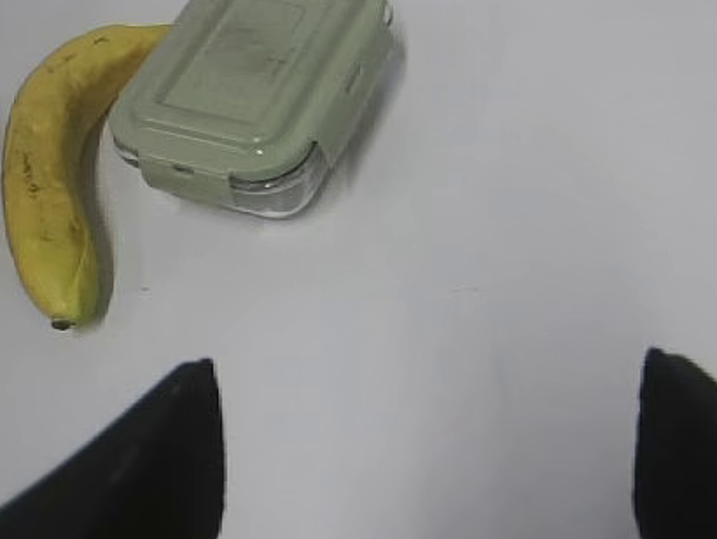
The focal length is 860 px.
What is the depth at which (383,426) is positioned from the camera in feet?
1.184

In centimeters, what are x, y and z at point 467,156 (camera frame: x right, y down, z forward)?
(5.6, -5.8, 43.4)

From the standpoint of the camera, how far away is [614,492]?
331 millimetres

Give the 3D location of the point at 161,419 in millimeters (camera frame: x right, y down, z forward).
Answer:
(-22, 17, 101)

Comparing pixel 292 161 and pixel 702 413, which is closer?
pixel 702 413

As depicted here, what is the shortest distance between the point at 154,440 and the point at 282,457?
0.884 ft

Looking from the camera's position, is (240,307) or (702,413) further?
(240,307)

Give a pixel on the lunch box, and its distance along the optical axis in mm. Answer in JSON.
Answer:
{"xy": [254, 83], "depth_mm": 400}

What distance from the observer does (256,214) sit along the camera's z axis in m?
0.404

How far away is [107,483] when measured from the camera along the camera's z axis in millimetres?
89

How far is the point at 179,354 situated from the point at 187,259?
0.169ft

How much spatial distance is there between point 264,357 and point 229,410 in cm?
2.7

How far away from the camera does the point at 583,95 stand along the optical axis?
1.460 feet

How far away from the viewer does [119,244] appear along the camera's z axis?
43.6 cm

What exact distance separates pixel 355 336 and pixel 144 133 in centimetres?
13.1

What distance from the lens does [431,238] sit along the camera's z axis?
410mm

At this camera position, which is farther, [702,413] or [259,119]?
[259,119]

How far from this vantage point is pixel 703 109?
1.404ft
